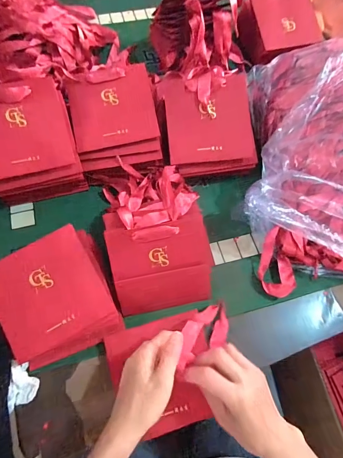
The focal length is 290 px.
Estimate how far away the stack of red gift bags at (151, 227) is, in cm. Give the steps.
Edge pixels: (119, 157), (151, 311)
Actual size ≈ 24.4 cm
Apparent size = √((151 − 119)² + (311 − 157)²) = 157 px
Distance = focal length × actual size / apparent size = 290 × 24.4 / 157 = 45.1 cm
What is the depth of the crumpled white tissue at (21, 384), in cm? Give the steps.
Edge pixels: (15, 362), (9, 414)
Actual size ≈ 7.2 cm
Apparent size = √((15 − 9)² + (414 − 362)²) = 52 px
Distance = focal length × actual size / apparent size = 290 × 7.2 / 52 = 40.2 cm
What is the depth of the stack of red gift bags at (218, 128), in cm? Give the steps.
Edge pixels: (177, 76), (191, 176)
Actual size ≈ 17.3 cm
Apparent size = √((191 − 177)² + (176 − 76)²) = 101 px
Distance = focal length × actual size / apparent size = 290 × 17.3 / 101 = 49.7 cm
